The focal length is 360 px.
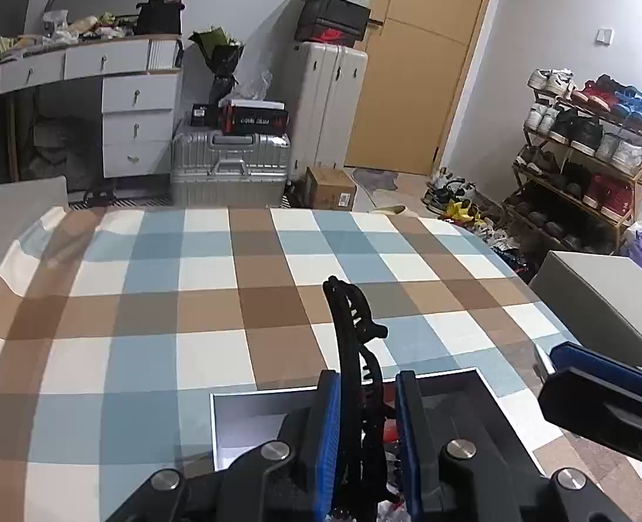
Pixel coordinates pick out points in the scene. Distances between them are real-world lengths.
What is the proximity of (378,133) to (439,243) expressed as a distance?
73.58 inches

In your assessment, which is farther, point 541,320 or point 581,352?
point 541,320

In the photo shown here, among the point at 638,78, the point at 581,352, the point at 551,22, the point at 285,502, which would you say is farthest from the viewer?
the point at 551,22

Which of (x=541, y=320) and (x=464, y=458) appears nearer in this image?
(x=464, y=458)

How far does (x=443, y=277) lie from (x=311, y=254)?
0.176 m

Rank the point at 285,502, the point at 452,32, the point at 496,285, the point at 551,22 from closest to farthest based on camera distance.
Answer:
the point at 285,502
the point at 496,285
the point at 551,22
the point at 452,32

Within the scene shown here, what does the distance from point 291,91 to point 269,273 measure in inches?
57.08

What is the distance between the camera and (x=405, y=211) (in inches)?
64.00

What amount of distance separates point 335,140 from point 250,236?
1.297m

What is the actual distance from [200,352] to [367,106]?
2128mm

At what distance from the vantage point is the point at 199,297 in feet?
1.149

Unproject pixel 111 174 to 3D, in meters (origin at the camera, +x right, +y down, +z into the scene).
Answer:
(-0.972, -0.414, 1.437)

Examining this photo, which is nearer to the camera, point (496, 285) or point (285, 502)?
point (285, 502)

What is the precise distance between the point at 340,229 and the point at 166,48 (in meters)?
1.330

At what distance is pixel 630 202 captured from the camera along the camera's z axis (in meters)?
1.047

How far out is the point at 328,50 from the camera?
4.519ft

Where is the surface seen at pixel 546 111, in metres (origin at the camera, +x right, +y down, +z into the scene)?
(0.987, -0.713, 1.310)

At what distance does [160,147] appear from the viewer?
1.451 metres

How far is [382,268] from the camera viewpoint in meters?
0.453

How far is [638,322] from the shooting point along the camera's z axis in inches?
14.20

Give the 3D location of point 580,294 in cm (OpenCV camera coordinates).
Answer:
(38.3, 4.3, 43.6)

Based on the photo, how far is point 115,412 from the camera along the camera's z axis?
22.2 centimetres

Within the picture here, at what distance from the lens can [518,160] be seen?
1.500 metres
